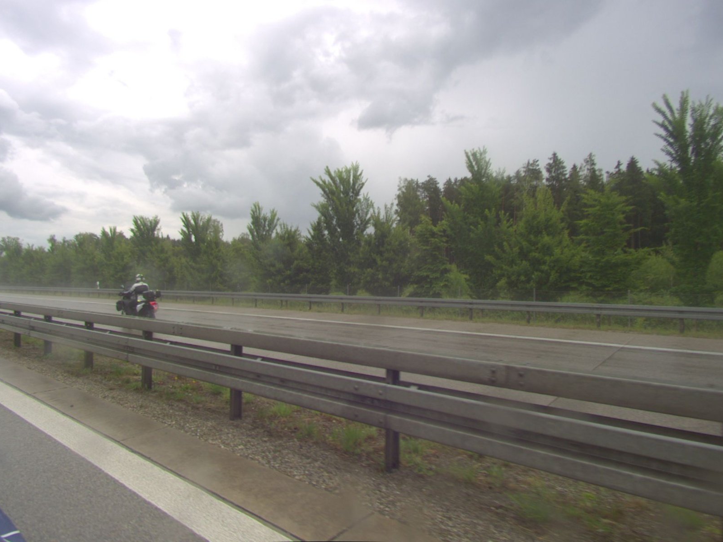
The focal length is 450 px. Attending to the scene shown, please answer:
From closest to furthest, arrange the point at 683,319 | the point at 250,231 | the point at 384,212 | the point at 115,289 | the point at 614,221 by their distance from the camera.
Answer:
the point at 683,319 < the point at 614,221 < the point at 384,212 < the point at 250,231 < the point at 115,289

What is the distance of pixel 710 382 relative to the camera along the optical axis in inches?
92.1

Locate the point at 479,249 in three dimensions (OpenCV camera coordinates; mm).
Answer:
(4923, -854, 19290)

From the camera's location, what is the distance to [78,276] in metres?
43.2

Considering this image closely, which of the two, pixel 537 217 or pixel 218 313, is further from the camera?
pixel 537 217

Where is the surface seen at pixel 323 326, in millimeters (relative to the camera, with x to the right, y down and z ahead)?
(-1268, 1777, 14749)

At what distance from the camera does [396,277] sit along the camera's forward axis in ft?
72.7

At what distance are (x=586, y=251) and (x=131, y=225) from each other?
33.8 metres

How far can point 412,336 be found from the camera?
1224 cm

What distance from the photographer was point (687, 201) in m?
14.9

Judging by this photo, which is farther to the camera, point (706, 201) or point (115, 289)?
point (115, 289)

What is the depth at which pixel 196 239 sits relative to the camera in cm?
3233

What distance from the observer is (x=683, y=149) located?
15254 millimetres

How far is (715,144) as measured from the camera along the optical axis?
15044 millimetres

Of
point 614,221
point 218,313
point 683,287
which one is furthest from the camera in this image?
point 614,221

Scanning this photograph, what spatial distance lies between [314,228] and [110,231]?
2661 centimetres

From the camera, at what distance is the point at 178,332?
1191 centimetres

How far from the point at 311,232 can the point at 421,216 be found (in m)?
7.37

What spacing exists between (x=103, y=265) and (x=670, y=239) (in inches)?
1683

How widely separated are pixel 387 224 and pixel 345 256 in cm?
328

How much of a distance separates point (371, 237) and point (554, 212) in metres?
8.01

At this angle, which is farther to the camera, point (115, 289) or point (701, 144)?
point (115, 289)

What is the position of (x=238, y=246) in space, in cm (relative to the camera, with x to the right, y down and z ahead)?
(-830, -162, 2979)
